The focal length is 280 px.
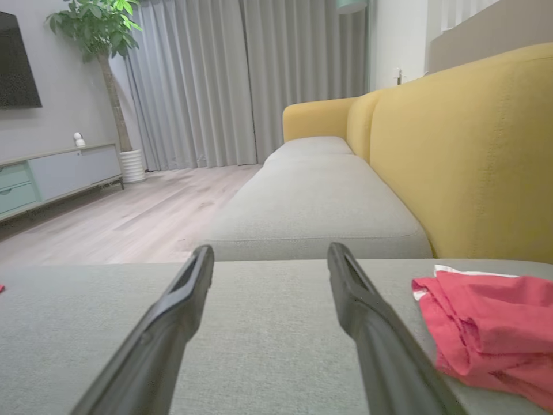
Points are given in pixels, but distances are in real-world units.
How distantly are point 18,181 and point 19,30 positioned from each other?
1.300 metres

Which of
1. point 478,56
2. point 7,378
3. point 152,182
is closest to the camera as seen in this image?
point 7,378

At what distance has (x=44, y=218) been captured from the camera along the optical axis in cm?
222.2

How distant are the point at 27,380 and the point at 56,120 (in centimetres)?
321.0

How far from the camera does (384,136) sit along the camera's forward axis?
1222 mm

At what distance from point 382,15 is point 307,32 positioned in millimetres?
1015

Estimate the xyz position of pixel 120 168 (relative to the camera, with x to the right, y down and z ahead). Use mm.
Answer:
(-1702, -424, 3068)

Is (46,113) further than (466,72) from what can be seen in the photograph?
Yes

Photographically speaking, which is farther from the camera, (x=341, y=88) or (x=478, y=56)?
(x=341, y=88)

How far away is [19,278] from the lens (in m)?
0.488

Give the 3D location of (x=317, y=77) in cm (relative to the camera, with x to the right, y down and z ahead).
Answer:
(48.3, -155.3, 354.2)

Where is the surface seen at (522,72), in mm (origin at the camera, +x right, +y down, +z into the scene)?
(388, -214, 460)

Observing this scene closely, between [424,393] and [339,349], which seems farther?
[339,349]

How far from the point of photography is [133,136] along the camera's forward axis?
3.750m

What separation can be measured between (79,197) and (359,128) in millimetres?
2831

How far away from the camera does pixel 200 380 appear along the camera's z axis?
0.236 meters

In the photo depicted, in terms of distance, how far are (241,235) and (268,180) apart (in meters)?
0.450

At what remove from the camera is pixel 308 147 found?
207.0 cm

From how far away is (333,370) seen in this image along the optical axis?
23.8 cm

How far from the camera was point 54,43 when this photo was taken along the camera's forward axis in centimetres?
265.7

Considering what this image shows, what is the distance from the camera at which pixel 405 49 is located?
1974 millimetres

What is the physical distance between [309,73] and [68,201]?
9.861ft

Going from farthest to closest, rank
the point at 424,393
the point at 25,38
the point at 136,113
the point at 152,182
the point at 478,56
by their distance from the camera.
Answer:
the point at 136,113 > the point at 152,182 > the point at 25,38 > the point at 478,56 > the point at 424,393
